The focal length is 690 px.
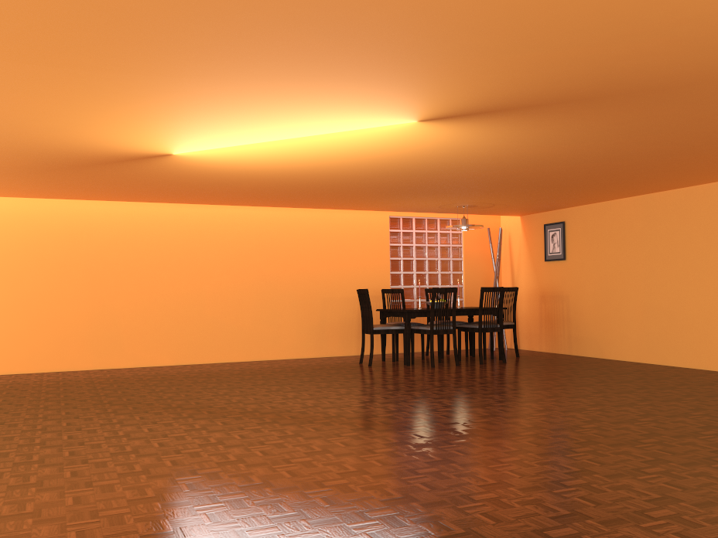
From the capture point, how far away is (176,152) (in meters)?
4.58

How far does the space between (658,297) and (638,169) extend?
185 cm

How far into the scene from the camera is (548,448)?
3.28 m

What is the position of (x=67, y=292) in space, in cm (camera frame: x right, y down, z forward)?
(-300, 24, 702)

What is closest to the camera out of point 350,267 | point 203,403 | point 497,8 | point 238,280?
point 497,8

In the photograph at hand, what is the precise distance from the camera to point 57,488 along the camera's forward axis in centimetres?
270

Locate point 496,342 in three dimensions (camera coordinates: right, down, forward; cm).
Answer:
(183, 98, 914)

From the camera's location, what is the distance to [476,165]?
207 inches

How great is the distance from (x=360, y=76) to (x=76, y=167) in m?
2.89

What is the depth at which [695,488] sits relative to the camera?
2.59 metres

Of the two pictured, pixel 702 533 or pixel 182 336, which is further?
pixel 182 336

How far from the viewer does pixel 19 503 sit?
2.50 meters

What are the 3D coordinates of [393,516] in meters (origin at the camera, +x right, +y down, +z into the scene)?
(0.12, 0.84, 2.31)

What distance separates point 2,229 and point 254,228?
8.44 feet

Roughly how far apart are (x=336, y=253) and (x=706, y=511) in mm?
6190

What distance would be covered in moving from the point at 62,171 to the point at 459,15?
3805 millimetres

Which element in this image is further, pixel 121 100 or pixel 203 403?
pixel 203 403

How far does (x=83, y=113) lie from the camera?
3560 millimetres

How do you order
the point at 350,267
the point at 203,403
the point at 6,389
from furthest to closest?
the point at 350,267 > the point at 6,389 > the point at 203,403

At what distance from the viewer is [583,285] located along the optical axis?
7.80 metres

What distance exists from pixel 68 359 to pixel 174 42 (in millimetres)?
5281

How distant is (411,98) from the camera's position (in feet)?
11.2
